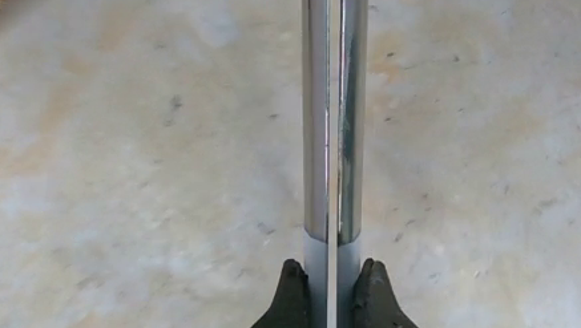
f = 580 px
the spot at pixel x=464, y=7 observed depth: 18.0cm
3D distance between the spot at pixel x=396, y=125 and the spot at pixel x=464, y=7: 4.3cm
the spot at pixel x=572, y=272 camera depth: 19.6cm
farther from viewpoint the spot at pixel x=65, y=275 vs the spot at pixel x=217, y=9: the spot at pixel x=65, y=275
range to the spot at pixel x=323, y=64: 18.5cm
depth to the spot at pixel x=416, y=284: 20.5cm
